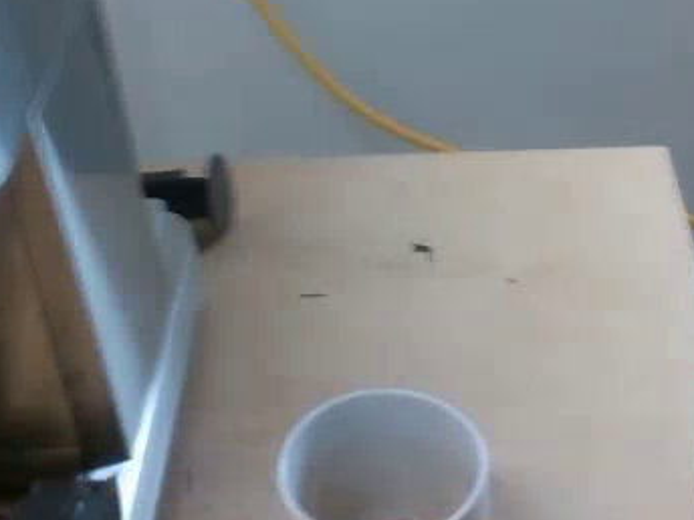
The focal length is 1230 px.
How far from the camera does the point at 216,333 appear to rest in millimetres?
686

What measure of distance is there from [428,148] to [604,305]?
27.78 inches

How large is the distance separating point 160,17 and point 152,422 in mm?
779

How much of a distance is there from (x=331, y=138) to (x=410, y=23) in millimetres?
167

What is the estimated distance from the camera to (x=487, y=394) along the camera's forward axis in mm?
635

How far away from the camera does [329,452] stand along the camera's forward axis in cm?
51.0

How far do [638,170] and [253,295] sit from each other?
261 millimetres

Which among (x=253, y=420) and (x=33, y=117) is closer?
(x=33, y=117)

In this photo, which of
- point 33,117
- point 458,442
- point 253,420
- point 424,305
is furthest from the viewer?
point 424,305

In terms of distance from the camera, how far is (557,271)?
706mm

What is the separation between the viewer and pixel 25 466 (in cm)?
53.8

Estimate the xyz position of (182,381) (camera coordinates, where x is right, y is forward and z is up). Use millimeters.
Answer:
(-87, 657, -65)

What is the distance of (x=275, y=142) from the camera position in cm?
136.6

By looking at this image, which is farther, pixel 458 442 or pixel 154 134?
pixel 154 134

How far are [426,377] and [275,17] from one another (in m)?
0.695

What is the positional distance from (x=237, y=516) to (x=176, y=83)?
2.657 ft

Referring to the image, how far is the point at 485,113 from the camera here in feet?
4.361

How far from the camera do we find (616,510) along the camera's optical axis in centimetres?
56.9

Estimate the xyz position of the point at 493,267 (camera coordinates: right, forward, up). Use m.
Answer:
(0.085, 0.714, -0.004)

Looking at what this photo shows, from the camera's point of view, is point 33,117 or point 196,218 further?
point 196,218

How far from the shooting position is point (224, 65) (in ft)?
4.281

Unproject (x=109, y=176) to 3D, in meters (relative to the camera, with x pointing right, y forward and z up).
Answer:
(-0.103, 0.541, 0.036)

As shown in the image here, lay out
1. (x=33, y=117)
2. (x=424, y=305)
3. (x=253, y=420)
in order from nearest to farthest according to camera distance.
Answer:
(x=33, y=117) → (x=253, y=420) → (x=424, y=305)
